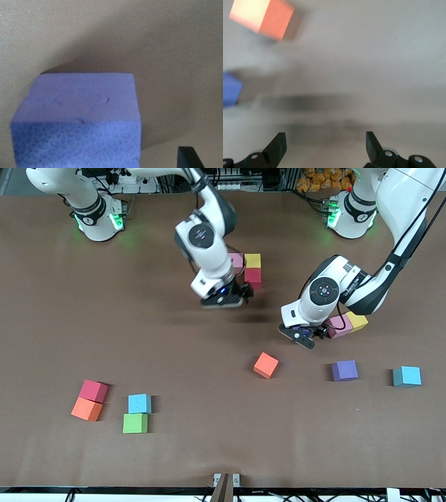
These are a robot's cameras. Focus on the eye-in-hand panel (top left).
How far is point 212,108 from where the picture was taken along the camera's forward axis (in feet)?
0.660

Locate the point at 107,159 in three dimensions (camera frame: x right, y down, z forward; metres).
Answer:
(-0.002, 0.034, 0.144)

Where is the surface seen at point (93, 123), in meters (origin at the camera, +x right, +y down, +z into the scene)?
(-0.008, 0.017, 0.137)

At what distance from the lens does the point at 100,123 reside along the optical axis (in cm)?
13.7

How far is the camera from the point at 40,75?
19.0 centimetres

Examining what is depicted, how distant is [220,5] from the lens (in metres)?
0.175

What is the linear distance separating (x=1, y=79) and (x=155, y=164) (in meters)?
0.117

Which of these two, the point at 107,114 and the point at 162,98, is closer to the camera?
the point at 107,114

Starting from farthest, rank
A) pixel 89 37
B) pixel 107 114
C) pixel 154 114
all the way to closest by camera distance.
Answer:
pixel 154 114, pixel 89 37, pixel 107 114

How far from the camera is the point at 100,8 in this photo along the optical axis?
6.92 inches

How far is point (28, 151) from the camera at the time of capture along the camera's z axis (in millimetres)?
142

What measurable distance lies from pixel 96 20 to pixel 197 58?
66 mm

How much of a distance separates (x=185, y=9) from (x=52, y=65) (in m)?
0.087

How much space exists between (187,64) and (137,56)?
31 mm

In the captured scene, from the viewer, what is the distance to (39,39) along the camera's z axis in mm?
183

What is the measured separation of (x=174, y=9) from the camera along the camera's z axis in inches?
6.93

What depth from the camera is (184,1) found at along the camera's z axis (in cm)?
17.4

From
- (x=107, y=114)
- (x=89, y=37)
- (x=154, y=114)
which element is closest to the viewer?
(x=107, y=114)

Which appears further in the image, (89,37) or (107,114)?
(89,37)

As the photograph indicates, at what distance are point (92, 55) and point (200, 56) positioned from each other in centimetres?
6.6

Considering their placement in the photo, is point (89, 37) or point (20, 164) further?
point (89, 37)

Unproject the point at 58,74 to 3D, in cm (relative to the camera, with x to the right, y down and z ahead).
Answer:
(-3.3, -0.6, 19.0)

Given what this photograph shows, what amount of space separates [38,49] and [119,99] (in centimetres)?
6.3
